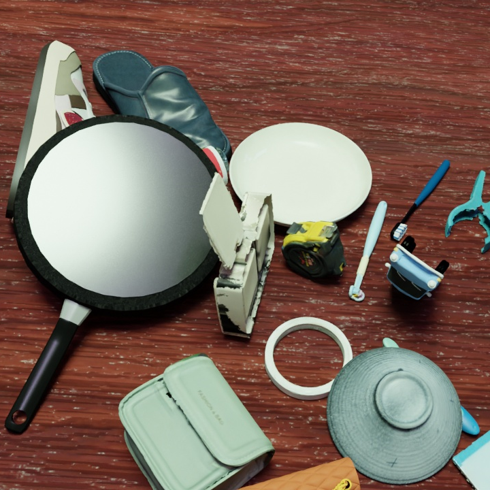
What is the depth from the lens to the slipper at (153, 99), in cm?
84.8
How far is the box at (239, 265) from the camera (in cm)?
65.1
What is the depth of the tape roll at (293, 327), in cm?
66.5
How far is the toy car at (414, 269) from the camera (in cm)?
67.7
